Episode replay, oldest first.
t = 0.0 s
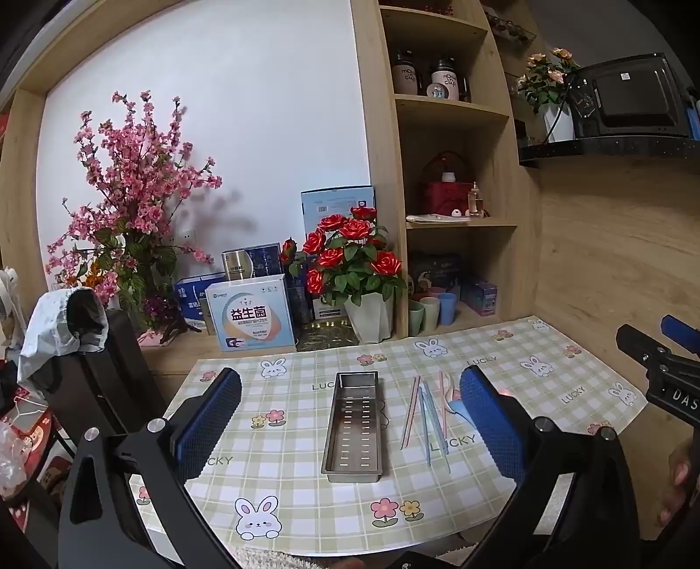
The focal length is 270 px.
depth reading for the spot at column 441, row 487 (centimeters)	33
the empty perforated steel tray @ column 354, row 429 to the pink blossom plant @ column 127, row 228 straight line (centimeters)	103
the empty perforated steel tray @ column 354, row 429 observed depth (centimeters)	49
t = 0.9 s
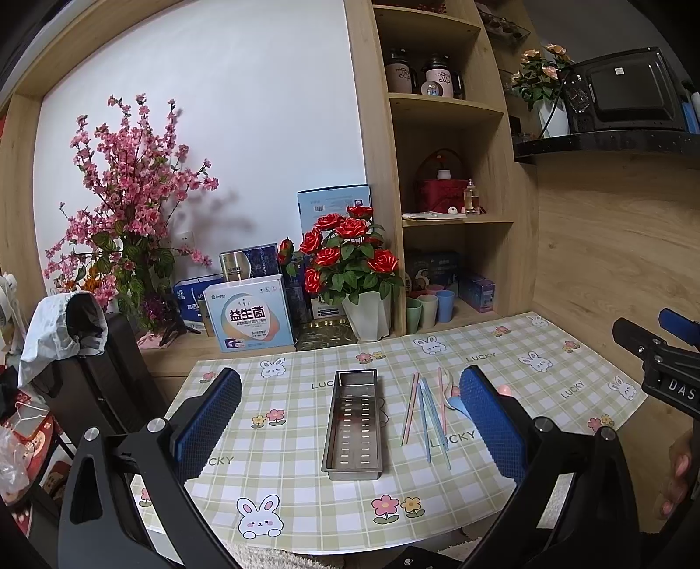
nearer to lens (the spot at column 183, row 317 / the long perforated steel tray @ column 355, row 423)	long perforated steel tray @ column 355, row 423
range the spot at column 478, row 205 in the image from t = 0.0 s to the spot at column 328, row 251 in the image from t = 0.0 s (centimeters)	55
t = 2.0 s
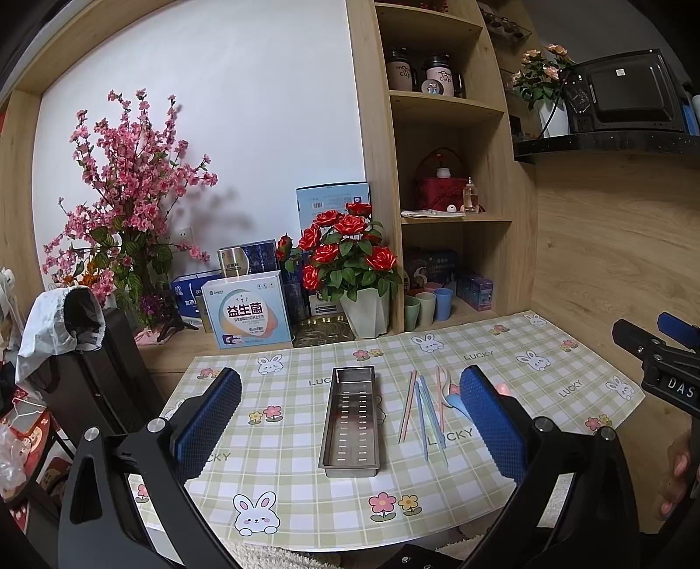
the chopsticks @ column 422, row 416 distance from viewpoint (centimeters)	49
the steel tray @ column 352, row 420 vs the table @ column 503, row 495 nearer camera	table
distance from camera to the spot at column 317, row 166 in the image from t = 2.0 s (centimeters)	99
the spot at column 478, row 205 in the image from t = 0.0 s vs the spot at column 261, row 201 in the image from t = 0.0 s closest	spot at column 478, row 205 in the image from t = 0.0 s
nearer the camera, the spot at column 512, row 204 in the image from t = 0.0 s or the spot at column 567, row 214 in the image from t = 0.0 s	spot at column 567, row 214 in the image from t = 0.0 s
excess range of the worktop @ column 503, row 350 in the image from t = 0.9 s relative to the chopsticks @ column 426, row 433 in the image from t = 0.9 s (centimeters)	22
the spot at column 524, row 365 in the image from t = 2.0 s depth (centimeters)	58
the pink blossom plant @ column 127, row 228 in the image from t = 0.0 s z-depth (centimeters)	75
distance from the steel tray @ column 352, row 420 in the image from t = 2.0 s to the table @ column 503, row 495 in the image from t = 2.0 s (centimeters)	33
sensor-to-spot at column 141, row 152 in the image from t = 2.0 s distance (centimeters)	76
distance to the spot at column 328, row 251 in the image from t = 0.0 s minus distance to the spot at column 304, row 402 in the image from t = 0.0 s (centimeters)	10
